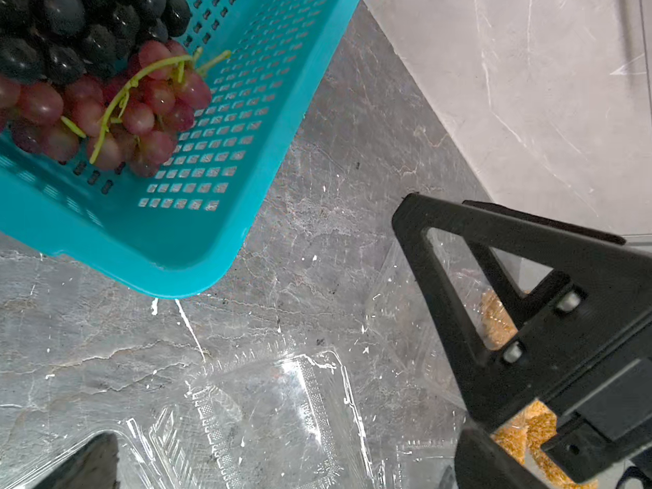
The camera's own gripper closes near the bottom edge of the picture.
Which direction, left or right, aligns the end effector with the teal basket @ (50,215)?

left

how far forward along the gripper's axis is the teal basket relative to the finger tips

0.051 m

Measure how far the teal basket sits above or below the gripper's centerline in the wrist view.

up by 0.047 m

